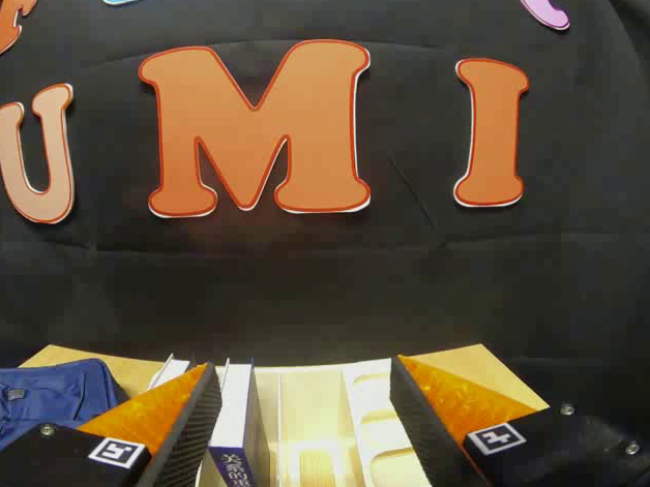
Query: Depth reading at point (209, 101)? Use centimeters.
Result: about 42.3 centimeters
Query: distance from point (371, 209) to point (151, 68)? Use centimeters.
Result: about 43.2 centimeters
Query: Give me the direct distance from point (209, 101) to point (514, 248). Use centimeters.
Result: about 63.9 centimeters
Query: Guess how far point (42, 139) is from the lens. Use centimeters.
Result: about 41.4 centimeters
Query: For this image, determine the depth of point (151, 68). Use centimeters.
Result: about 38.6 centimeters
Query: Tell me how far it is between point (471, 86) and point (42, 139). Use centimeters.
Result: about 76.4 centimeters
